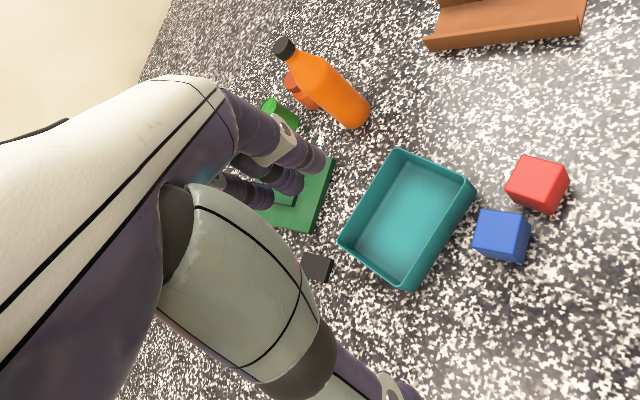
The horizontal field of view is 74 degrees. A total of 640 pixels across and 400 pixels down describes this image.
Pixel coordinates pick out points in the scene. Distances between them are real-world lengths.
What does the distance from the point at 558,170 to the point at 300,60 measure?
37.3 centimetres

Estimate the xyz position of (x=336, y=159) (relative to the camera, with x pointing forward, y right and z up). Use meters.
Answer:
(0.757, 0.029, 0.072)

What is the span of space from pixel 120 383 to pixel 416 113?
668 mm

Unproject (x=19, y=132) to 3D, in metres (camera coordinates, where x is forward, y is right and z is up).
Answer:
(1.222, -0.864, 0.194)

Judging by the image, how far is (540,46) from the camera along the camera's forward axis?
597 millimetres

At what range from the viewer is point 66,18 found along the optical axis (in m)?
1.275

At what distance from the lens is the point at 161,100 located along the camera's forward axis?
0.099 meters

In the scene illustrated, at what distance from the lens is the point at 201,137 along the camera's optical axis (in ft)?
0.333

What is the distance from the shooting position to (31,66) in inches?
48.20

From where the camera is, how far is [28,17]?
120.5 cm

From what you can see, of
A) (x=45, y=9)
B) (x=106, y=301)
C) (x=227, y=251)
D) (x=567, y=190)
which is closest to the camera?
(x=106, y=301)

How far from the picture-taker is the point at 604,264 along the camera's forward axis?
18.38 inches

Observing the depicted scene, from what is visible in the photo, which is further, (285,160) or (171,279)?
(285,160)

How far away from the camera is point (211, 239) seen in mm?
81

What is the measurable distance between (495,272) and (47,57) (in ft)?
4.427

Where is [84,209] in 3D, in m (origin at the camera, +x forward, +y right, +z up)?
(0.063, -0.035, -0.001)

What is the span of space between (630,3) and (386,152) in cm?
36.9

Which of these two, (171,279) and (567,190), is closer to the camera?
(171,279)

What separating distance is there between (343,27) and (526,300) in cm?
62.7

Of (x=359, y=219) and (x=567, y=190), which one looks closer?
(x=567, y=190)

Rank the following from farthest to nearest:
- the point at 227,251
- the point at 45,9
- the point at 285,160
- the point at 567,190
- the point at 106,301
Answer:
1. the point at 45,9
2. the point at 567,190
3. the point at 285,160
4. the point at 227,251
5. the point at 106,301

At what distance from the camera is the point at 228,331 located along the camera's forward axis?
8.5 cm

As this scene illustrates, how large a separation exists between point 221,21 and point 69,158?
49.31 inches
